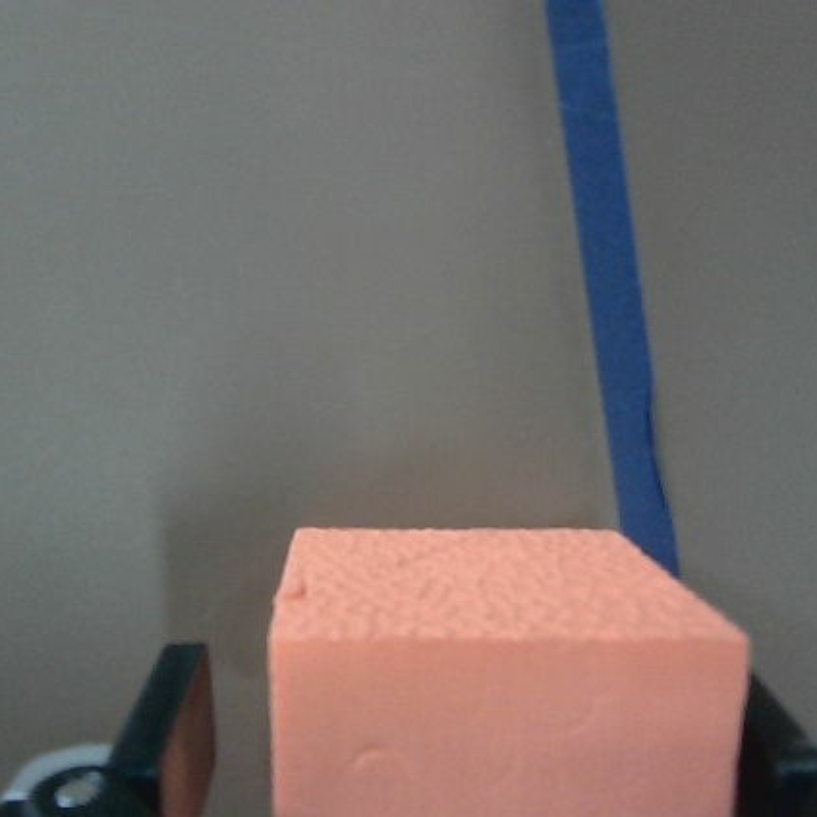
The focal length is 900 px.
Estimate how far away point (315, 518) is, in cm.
16.8
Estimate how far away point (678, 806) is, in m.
0.111
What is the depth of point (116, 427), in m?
0.164
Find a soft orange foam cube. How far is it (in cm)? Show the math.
Location: (507, 705)
Endpoints: (273, 728), (738, 728)
Size in the image = 738 - 273 = 465 px
True size ~ 5.6 cm
Depth = focal length * true size / size in the image = 900 * 5.6 / 465 = 10.8 cm
